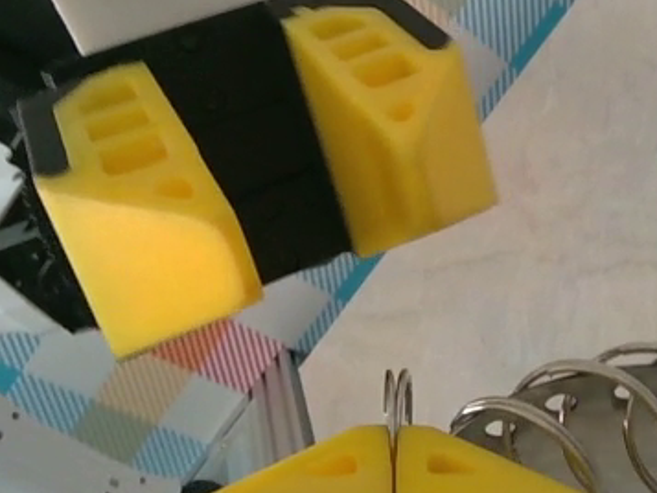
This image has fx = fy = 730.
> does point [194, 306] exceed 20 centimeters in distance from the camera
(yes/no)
no
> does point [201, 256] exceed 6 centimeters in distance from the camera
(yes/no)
yes
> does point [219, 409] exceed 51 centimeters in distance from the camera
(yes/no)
yes
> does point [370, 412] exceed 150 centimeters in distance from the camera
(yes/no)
no
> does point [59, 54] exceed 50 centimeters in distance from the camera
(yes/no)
no
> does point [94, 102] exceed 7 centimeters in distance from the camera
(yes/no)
yes
